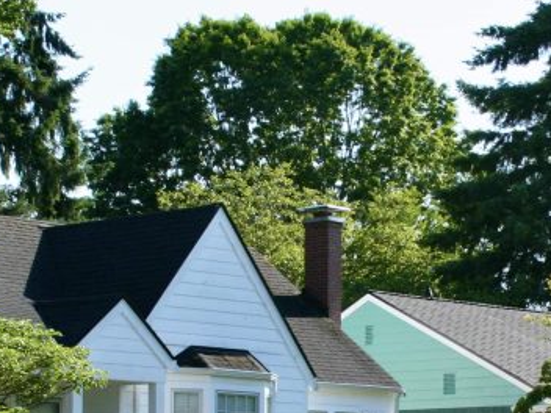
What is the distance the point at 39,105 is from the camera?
5460 cm

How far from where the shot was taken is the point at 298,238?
184 ft

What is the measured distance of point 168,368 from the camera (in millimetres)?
29538

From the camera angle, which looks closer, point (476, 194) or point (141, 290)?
point (141, 290)

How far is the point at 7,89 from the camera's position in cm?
5449

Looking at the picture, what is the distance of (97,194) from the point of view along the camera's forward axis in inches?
2665

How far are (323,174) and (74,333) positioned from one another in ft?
131

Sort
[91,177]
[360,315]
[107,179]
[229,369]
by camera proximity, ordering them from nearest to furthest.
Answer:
1. [229,369]
2. [360,315]
3. [91,177]
4. [107,179]

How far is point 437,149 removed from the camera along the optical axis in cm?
7039

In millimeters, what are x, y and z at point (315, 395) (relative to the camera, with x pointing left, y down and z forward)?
(-817, 3883, 33886)

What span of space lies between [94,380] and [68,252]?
1079 centimetres

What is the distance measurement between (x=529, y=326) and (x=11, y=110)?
19.0 meters

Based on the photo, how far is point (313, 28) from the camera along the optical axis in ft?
228

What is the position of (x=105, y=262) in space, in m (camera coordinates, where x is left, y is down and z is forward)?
(3.32, 1.10, 32.72)

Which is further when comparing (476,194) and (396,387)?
(476,194)

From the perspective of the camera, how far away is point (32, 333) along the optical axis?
22.4 metres

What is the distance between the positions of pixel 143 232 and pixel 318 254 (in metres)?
4.86

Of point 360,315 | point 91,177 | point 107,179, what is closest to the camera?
point 360,315

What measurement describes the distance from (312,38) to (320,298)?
1319 inches

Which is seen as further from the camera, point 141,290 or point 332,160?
point 332,160

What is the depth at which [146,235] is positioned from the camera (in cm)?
3291

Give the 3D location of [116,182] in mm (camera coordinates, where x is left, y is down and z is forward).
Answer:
(6411, -966, 67728)

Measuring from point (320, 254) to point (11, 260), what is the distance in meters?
7.13
